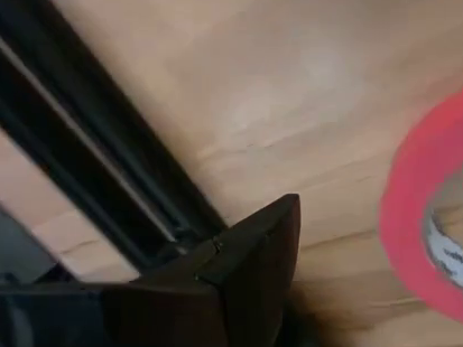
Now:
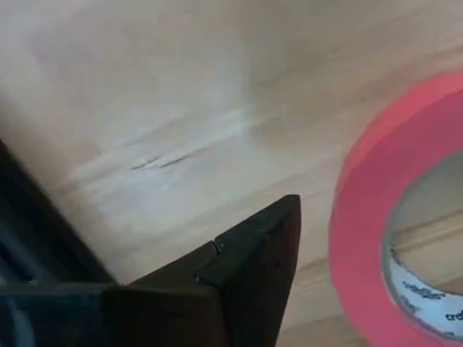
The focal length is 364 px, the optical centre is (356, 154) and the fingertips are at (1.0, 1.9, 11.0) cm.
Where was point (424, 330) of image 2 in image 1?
[458, 291]
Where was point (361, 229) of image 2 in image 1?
[404, 210]
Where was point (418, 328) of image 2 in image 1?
[454, 288]
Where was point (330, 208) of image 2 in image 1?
[382, 189]
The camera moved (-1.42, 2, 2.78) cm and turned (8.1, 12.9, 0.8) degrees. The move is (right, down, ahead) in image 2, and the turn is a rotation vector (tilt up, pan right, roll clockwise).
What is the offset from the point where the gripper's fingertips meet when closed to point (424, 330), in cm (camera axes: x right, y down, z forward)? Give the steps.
Match in image 1: (458, 291)
Lens distortion: small
With the camera's turn undone = (458, 291) rotated by (-8.1, -12.9, -0.8) degrees = (379, 346)
Disparity in x = 379 − 424 = -45 px
Pixels from centre = 379 − 356 = 23 px
Depth = (focal length × move right − pixels from centre × move ahead) ÷ disparity = (364 × (-1.42) − 23 × 2.78) ÷ (-45) = (-516.88 − 63.94) ÷ (-45) = -580.82 ÷ (-45) = 12.9 cm
Right of the camera = (x − centre x) × depth ÷ focal length = (424 − 356) × 12.9 ÷ 364 = 2.4 cm
Down from the camera = (y − centre y) × depth ÷ focal length = (330 − 154) × 12.9 ÷ 364 = 6.2 cm
Offset = (right, down, depth) − fingertips = (2.4, 6.2, 12.9) − (1.0, 1.9, 11.0) = (1.4, 4.3, 1.9) cm
Between the fingers? no
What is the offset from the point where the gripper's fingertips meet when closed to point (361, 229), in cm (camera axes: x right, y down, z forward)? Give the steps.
Match in image 1: (404, 210)
Lens distortion: small
With the camera's turn undone = (404, 210) rotated by (-8.1, -12.9, -0.8) degrees = (323, 264)
Disparity in x = 323 − 361 = -38 px
Pixels from centre = 323 − 356 = -33 px
Depth = (focal length × move right − pixels from centre × move ahead) ÷ disparity = (364 × (-1.42) − (-33) × 2.78) ÷ (-38) = (-516.88 − (-91.74)) ÷ (-38) = -425.14 ÷ (-38) = 11.2 cm
Right of the camera = (x − centre x) × depth ÷ focal length = (361 − 356) × 11.2 ÷ 364 = 0.2 cm
Down from the camera = (y − centre y) × depth ÷ focal length = (229 − 154) × 11.2 ÷ 364 = 2.3 cm
Offset = (right, down, depth) − fingertips = (0.2, 2.3, 11.2) − (1.0, 1.9, 11.0) = (-0.8, 0.4, 0.2) cm
Between the fingers? yes
